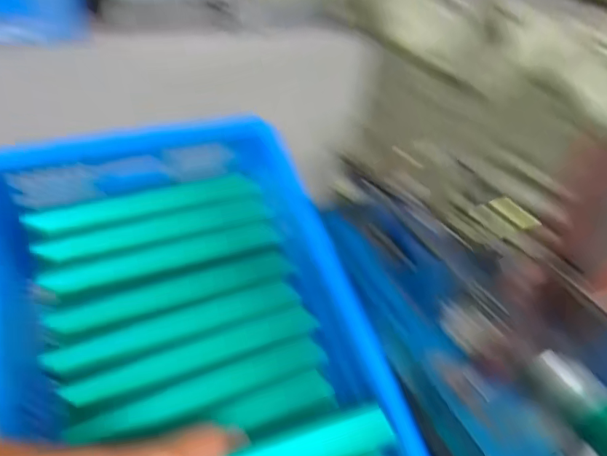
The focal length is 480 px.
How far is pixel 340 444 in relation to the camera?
0.54m

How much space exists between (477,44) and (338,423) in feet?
3.04

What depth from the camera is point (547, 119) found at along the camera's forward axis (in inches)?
38.76

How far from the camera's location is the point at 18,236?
747mm

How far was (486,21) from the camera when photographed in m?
1.05

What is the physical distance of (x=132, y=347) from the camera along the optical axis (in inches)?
27.14

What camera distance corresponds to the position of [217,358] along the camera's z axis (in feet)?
2.34

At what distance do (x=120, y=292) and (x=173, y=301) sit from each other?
0.08 metres

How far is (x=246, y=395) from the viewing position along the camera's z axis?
0.69m

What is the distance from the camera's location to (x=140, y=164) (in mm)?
815

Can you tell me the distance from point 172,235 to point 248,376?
0.26 meters

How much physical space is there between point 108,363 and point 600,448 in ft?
1.97

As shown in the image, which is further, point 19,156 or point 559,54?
point 559,54

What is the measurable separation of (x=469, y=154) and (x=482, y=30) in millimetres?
279

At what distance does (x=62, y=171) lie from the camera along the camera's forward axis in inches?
27.67

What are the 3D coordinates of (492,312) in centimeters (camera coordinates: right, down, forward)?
(23.3, 10.4, 58.8)

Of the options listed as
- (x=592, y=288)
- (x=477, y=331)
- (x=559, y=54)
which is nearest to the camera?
(x=592, y=288)

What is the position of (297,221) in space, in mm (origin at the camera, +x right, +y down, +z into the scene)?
(-11, -11, 830)

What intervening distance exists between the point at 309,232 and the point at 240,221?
126 mm

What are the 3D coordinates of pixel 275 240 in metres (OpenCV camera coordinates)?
(-0.049, 0.021, 0.829)

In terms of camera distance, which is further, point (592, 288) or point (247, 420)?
point (247, 420)

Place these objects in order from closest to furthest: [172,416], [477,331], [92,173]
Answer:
[477,331] → [172,416] → [92,173]

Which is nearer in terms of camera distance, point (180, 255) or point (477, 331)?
point (477, 331)
